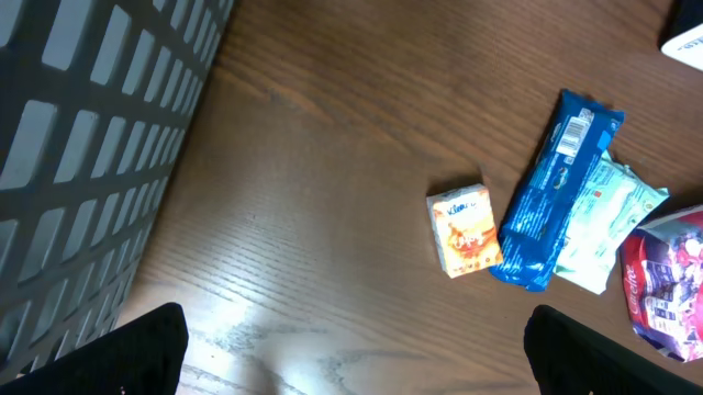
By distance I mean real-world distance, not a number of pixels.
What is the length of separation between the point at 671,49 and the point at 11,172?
0.49 metres

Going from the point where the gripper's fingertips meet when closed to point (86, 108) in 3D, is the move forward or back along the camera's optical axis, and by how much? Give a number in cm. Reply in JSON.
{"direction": "forward", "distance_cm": 3.6}

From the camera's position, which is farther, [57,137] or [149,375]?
[57,137]

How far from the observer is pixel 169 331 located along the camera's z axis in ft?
0.29

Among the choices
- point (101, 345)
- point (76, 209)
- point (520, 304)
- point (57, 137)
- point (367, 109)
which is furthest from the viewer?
point (520, 304)

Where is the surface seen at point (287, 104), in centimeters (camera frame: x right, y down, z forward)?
(-5.8, -8.2, 31.1)

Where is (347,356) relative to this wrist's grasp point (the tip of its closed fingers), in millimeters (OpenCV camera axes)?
(-5, 119, 248)

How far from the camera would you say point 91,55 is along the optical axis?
0.400 feet

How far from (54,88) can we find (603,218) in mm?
394

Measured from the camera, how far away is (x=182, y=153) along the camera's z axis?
0.998 ft

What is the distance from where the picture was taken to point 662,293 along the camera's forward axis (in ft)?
1.06

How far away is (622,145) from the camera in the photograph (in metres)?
0.36

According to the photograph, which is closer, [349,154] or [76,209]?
[76,209]

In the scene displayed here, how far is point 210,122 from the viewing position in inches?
11.97

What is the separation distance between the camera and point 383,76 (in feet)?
1.05

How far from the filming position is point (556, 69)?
1.120 ft

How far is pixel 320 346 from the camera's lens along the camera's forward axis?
339 mm

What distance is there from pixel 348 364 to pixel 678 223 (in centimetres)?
33.1

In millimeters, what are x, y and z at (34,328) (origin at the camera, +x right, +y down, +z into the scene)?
(-138, 56, 152)

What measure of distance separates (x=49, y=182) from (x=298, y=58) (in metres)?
0.22

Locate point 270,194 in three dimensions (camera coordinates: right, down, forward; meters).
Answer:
(-0.074, -0.003, 0.318)

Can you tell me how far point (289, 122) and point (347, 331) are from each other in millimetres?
203

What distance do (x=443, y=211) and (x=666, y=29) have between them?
0.978ft

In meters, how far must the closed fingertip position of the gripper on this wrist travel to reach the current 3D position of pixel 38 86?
0.11

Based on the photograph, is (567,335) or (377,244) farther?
(377,244)

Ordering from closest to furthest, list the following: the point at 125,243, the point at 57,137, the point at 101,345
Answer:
the point at 101,345 → the point at 57,137 → the point at 125,243

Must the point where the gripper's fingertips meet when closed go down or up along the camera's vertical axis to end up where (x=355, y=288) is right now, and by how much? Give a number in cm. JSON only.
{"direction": "down", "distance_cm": 5.1}
